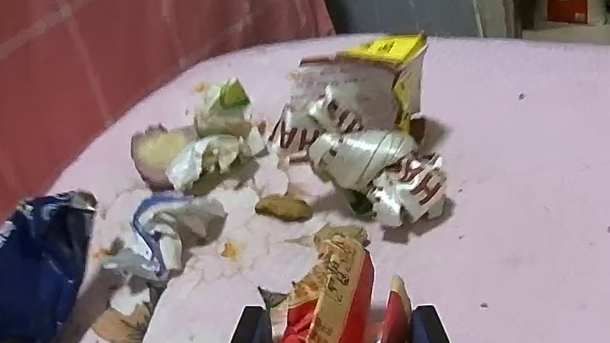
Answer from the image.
Prompt: If this photo were printed on clear film and viewed from the front, would the crumpled silver wrapper @ (375, 160) be on the left or right of the crumpled blue-white wrapper @ (160, 234)?
Response: right

Prompt: If a caption for this image read 'the crumpled silver wrapper @ (375, 160) is on the right, the crumpled blue-white wrapper @ (160, 234) is on the left', would the caption contain an error?
Response: no

Prompt: Does the part of the pink checked cloth @ (4, 19) lie within pixel columns width / 2 to width?
Response: no

Prompt: Would taping a card over the right half of the image leave the pink checked cloth @ (4, 19) mostly uncovered?
Response: yes

